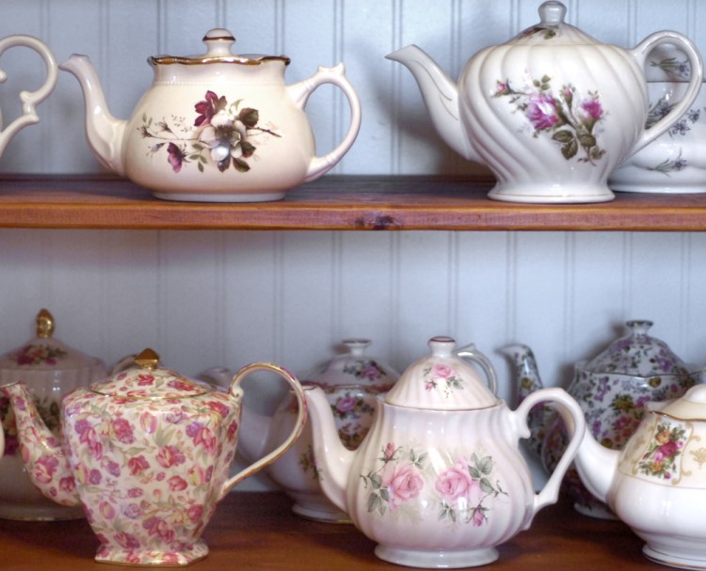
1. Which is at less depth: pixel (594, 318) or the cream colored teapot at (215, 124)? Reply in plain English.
The cream colored teapot at (215, 124) is closest.
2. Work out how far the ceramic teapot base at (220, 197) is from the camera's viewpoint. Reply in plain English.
About 1.49 m from the camera.
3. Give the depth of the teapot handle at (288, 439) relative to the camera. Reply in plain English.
I'd say 1.58 m.
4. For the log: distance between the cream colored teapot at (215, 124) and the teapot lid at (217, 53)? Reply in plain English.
Looks like 0.07 m.
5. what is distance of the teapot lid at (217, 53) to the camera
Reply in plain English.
Depth: 1.51 m.
